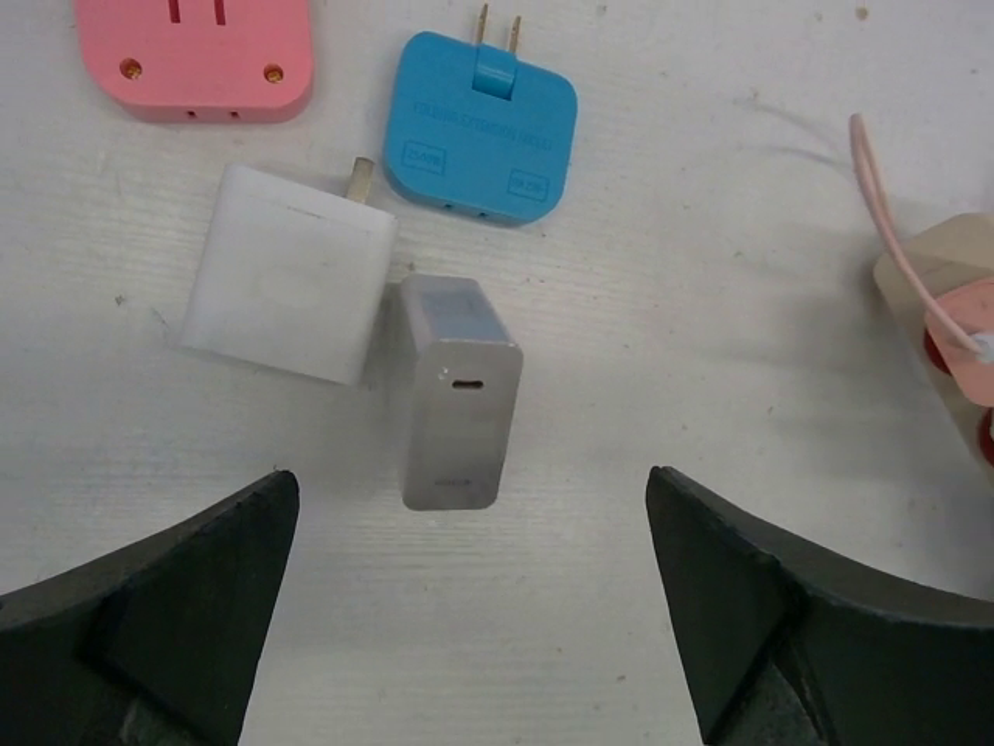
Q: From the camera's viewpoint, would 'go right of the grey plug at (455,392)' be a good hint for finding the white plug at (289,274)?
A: no
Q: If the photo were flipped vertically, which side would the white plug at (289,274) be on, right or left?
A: left
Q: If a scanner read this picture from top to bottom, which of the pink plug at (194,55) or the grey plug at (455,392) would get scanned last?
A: the grey plug
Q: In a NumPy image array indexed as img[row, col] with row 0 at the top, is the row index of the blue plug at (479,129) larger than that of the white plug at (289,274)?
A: no
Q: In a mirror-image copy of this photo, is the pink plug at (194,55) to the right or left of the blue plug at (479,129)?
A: right
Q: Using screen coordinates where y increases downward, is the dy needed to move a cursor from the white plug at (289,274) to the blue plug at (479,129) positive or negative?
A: negative
